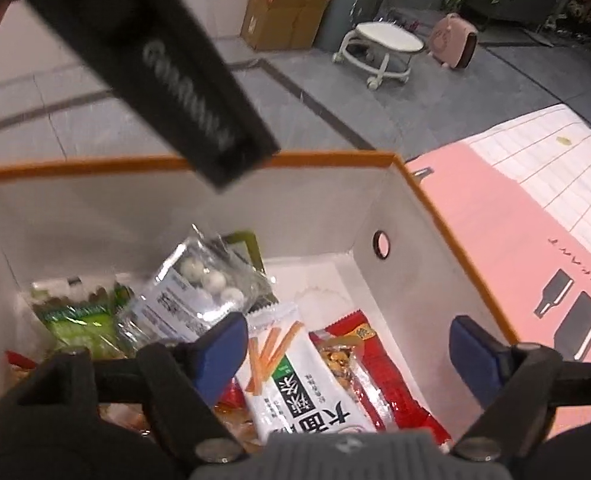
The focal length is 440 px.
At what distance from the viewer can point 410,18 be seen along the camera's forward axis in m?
2.15

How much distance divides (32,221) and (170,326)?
11.0 centimetres

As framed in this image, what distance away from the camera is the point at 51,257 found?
0.27 meters

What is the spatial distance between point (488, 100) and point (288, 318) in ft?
5.80

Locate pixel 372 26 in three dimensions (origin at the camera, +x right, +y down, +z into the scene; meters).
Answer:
(0.263, -0.776, 1.453)

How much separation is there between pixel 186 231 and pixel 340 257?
5.46 inches

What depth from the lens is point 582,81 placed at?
2.57m

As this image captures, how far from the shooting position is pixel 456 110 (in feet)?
5.10

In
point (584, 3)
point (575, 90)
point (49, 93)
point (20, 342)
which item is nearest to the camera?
point (20, 342)

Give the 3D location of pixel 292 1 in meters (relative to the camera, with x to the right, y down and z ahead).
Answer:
(-0.028, -0.820, 1.370)

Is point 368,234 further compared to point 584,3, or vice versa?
point 584,3

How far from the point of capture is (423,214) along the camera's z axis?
28.2 cm

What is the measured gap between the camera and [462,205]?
1.567 ft

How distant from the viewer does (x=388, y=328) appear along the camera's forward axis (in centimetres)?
33.2

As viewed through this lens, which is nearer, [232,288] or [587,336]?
[232,288]

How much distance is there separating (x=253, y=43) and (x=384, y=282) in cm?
136.9

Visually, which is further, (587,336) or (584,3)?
(584,3)

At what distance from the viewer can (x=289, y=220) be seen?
1.058 feet

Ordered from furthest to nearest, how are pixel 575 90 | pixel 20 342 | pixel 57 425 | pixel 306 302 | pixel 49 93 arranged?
pixel 575 90, pixel 49 93, pixel 306 302, pixel 20 342, pixel 57 425

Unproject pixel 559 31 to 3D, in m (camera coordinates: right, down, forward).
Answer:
(2.584, -2.092, 3.469)

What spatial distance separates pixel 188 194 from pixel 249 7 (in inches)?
55.41

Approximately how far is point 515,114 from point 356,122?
88.4cm

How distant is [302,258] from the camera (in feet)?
1.20
